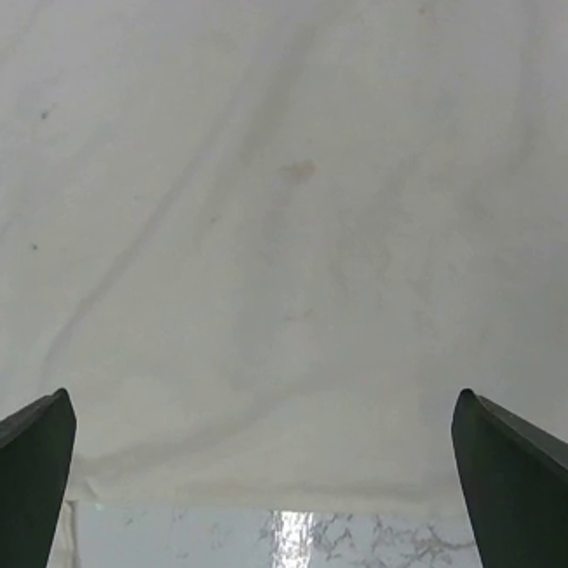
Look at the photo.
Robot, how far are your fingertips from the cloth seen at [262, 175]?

20.5 cm

